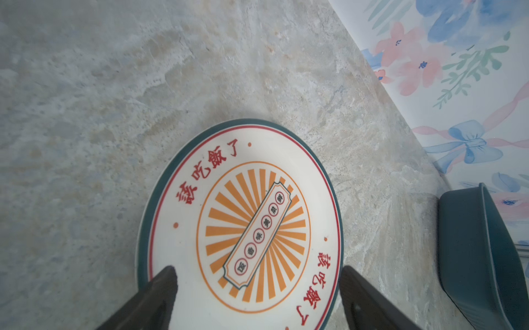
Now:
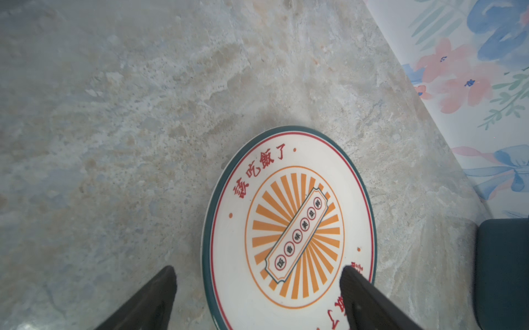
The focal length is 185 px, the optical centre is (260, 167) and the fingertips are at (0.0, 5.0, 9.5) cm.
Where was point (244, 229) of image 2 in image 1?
[195, 238]
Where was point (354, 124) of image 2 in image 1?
[315, 112]
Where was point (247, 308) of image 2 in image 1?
[204, 323]
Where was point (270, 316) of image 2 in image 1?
[232, 325]
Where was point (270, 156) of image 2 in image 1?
[221, 154]
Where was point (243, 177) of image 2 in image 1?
[189, 180]
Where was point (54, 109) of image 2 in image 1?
out of view
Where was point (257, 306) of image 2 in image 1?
[216, 318]
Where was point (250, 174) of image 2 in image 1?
[198, 176]
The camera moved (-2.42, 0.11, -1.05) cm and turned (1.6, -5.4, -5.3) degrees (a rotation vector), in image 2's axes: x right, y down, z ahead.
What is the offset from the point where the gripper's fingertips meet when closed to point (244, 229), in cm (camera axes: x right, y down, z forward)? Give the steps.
Same point in image 1: (195, 238)
Lens distortion: small
Corrected for the turn = (195, 238) rotated by (-1.6, 5.4, 5.3) degrees = (207, 236)
Shift in x = 207 − 244 = -37 px
Pixels from centre = 207 − 260 = -53 px
Depth = (focal length × move right − pixels from centre × move ahead) ÷ shift = (185 × (-2.42) − (-53) × (-1.05)) ÷ (-37) = (-447.7 − 55.65) ÷ (-37) = -503.35 ÷ (-37) = 13.6 cm
Right of the camera ≈ -1.2 cm
Down from the camera ≈ 4.2 cm
Offset = (right, down, depth) − fingertips = (-1.2, 4.2, 13.6) − (0.0, 5.0, 9.5) = (-1.2, -0.8, 4.1) cm
Between the fingers? no
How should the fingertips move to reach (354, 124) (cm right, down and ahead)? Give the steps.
Same point in image 1: (315, 112)
Lens distortion: small
Corrected for the turn = (315, 112) rotated by (-1.6, 5.4, 5.3) degrees = (339, 122)
Shift in x = 339 − 354 = -15 px
Pixels from centre = 339 − 260 = 79 px
Depth = (focal length × move right − pixels from centre × move ahead) ÷ shift = (185 × (-2.42) − 79 × (-1.05)) ÷ (-15) = (-447.7 − (-82.95)) ÷ (-15) = -364.75 ÷ (-15) = 24.3 cm
Right of the camera ≈ 12.3 cm
Down from the camera ≈ -5.4 cm
Offset = (right, down, depth) − fingertips = (12.3, -5.4, 24.3) − (0.0, 5.0, 9.5) = (12.3, -10.4, 14.8) cm
Between the fingers? no
